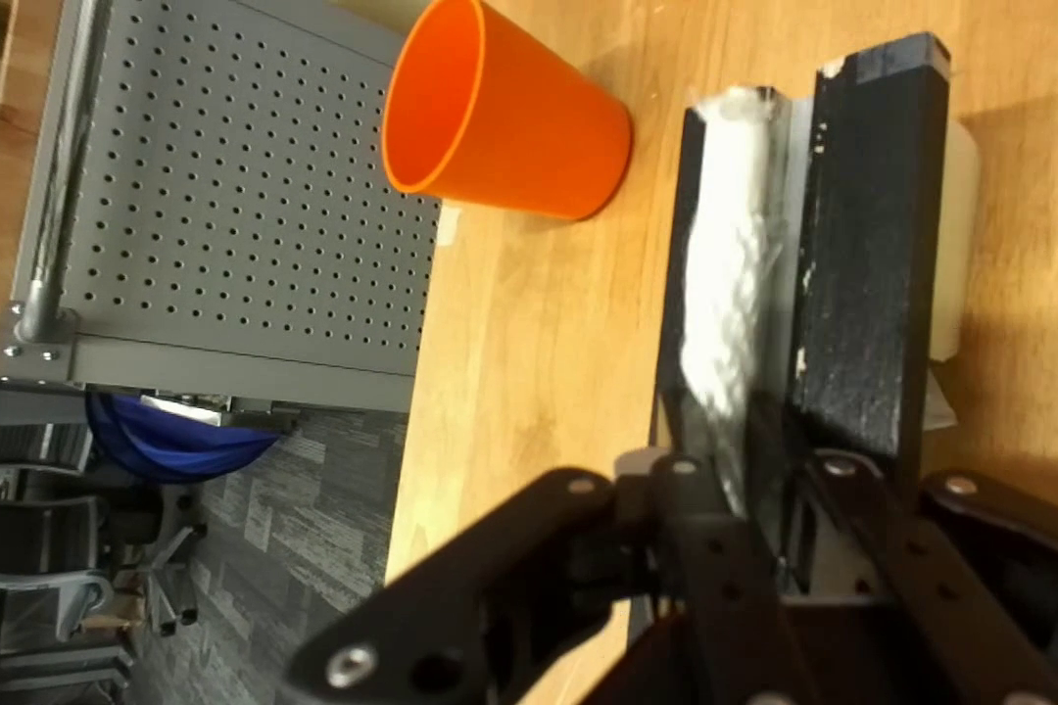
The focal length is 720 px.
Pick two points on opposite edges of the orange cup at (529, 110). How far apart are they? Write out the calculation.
Actual size ≈ 10.3 cm
Endpoints: (390, 87), (630, 127)
Size in the image = √((630 - 390)² + (127 - 87)²) = 243 px
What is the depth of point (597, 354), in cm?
30.8
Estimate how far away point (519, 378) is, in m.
0.349
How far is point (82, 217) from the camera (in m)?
0.758
